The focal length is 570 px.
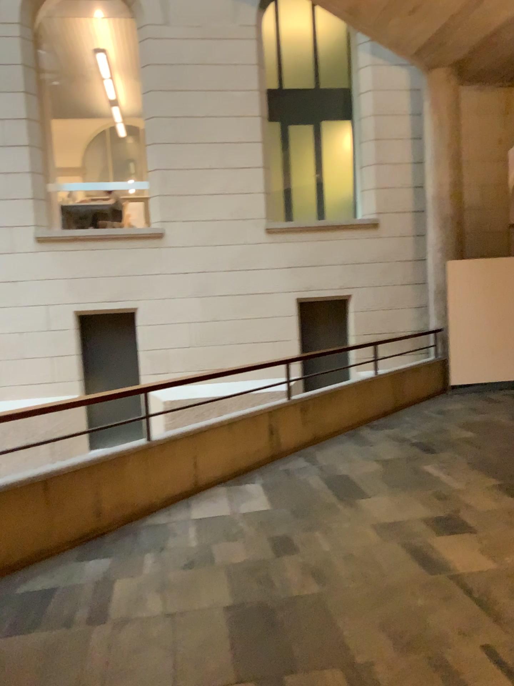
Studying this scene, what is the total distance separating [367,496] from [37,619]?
8.01 feet

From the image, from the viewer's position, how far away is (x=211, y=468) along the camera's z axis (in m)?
4.86

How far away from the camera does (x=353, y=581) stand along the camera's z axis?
307 cm

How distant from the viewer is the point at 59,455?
3.91 metres

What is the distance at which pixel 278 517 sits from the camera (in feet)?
13.3

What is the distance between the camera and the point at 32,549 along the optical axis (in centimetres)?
361

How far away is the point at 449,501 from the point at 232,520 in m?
1.58

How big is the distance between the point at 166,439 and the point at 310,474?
1308 millimetres

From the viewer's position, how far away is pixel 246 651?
2516 millimetres

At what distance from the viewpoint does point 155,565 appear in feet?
11.2

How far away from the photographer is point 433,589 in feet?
9.66

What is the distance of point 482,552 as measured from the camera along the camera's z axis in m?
3.32

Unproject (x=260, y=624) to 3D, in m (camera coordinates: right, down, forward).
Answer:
(0.01, 1.36, 2.72)

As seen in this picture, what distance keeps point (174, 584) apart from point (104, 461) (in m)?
1.20

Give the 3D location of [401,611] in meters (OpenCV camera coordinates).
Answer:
(0.70, 1.31, 2.76)

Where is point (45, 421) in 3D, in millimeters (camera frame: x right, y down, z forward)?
(-1416, 531, 3775)
